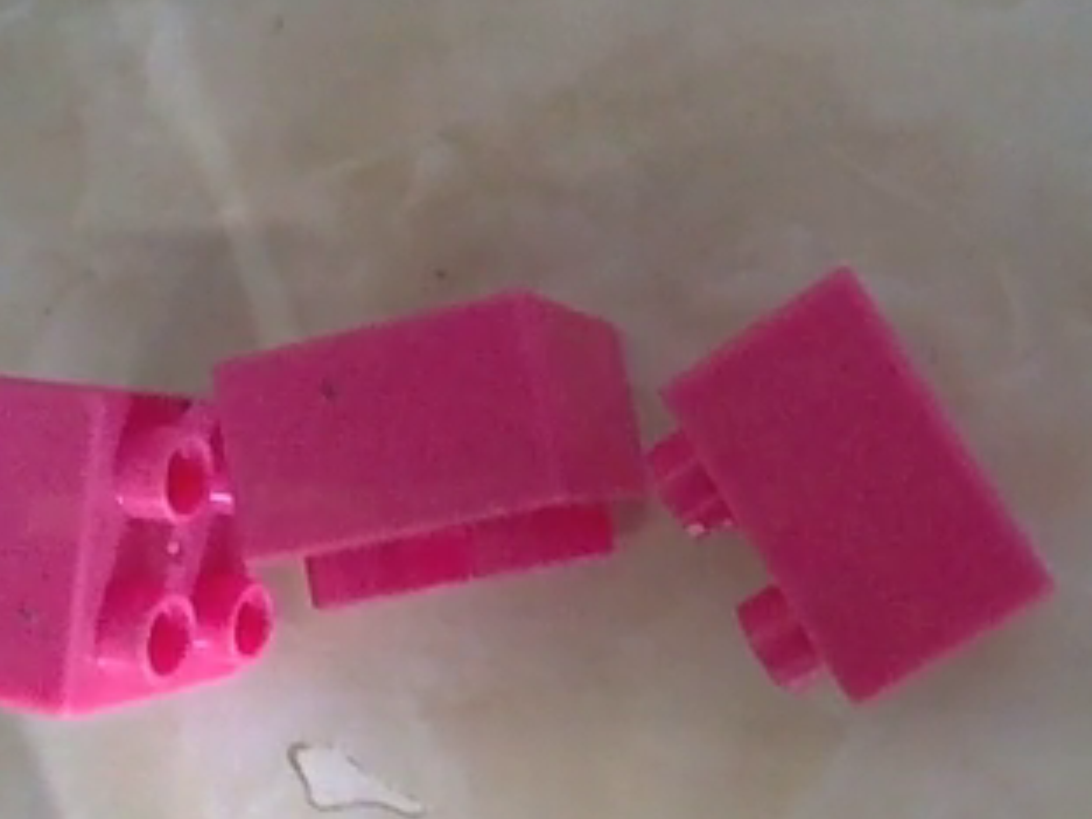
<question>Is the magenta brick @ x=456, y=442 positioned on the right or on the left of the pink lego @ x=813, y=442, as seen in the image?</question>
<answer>left</answer>
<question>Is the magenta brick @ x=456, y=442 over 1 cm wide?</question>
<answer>Yes</answer>
